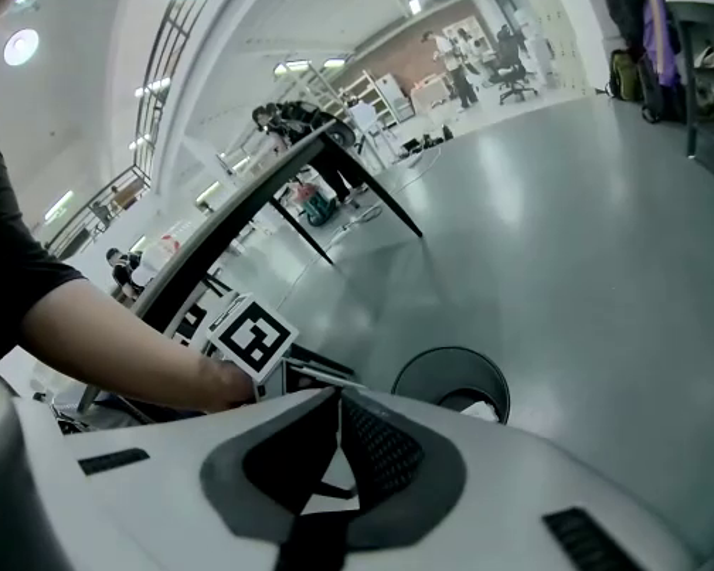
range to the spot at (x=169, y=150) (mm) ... 2598
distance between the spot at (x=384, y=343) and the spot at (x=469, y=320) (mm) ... 338
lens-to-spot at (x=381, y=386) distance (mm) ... 740
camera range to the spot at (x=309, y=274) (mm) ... 1682
